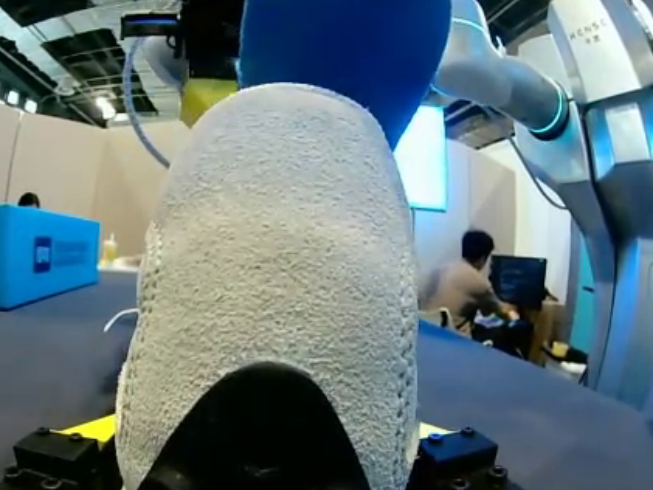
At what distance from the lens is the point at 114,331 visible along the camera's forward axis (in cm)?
28.3

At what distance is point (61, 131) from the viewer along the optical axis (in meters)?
1.89

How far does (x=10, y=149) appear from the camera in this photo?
146.6cm

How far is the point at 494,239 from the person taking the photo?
2652 millimetres

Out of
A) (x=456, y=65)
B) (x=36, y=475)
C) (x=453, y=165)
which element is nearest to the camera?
(x=36, y=475)

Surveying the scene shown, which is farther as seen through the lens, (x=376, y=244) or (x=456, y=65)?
(x=456, y=65)

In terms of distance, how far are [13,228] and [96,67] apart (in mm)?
6120

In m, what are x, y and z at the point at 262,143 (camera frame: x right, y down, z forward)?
(-0.017, -0.029, 0.088)

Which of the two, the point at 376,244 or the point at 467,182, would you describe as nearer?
the point at 376,244

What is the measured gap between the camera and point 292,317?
0.230 feet

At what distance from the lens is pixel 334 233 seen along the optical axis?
81mm

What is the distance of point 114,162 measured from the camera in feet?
7.48

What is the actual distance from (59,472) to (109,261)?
1.96m

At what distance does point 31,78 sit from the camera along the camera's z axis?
3.44 metres

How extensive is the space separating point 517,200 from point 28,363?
3530 mm

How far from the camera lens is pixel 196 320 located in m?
0.07

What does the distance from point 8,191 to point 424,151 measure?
111.04 inches

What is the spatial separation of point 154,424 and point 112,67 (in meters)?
6.45

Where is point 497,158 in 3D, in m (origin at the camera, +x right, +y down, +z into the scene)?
(1.989, -1.023, 3.328)

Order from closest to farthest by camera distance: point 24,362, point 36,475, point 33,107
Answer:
point 36,475 → point 24,362 → point 33,107

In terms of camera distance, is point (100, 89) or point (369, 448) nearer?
point (369, 448)

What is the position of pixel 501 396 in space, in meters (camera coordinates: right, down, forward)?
(0.152, 0.115, 0.224)

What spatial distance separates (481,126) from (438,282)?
128.67 inches
